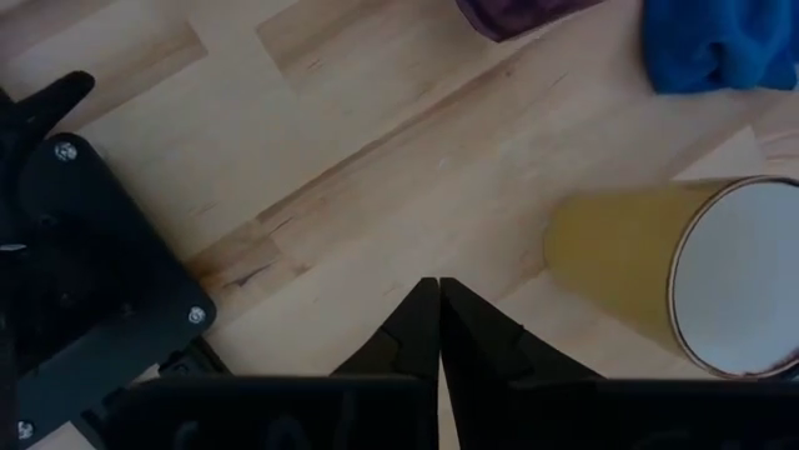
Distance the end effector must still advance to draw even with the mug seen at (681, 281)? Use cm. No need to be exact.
6cm
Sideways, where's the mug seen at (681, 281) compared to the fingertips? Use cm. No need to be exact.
Right 11cm
